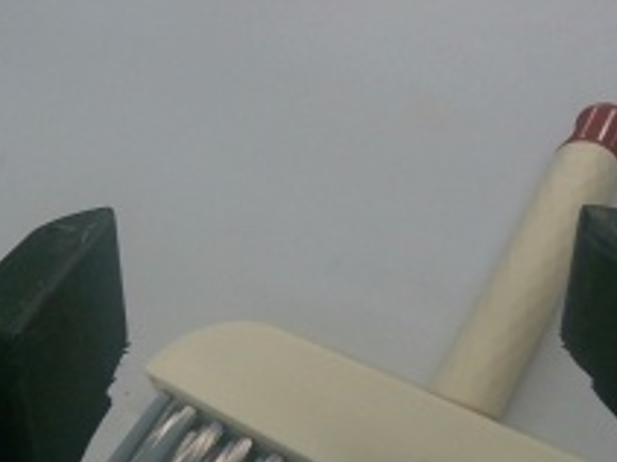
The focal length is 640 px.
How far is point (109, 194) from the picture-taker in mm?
270

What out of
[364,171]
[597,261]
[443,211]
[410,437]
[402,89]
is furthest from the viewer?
[402,89]

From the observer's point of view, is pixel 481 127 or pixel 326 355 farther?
pixel 481 127

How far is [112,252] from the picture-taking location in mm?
94

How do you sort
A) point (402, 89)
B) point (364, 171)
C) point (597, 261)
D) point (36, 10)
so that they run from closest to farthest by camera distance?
point (597, 261) → point (364, 171) → point (402, 89) → point (36, 10)

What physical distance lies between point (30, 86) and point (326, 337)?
0.790ft

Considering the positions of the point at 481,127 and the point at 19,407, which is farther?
the point at 481,127

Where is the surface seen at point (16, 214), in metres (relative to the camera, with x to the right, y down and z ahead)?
(-0.124, -0.007, 0.268)

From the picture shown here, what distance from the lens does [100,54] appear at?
361mm

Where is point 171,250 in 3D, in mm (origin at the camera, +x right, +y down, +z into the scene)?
(-52, 7, 241)

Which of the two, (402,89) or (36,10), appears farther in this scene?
(36,10)

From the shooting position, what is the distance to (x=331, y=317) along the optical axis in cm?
20.8

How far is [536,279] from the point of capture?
0.198 m

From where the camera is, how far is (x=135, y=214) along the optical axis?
25.8 centimetres

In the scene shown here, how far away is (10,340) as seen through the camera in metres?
0.066

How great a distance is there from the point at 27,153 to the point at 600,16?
11.44 inches

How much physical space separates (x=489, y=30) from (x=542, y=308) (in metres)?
0.185

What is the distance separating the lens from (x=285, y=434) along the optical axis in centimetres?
15.8

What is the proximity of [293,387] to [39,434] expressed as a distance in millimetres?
102

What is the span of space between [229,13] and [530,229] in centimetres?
24.3

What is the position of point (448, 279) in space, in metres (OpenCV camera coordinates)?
(0.047, 0.016, 0.214)

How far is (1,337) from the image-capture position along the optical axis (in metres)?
0.065
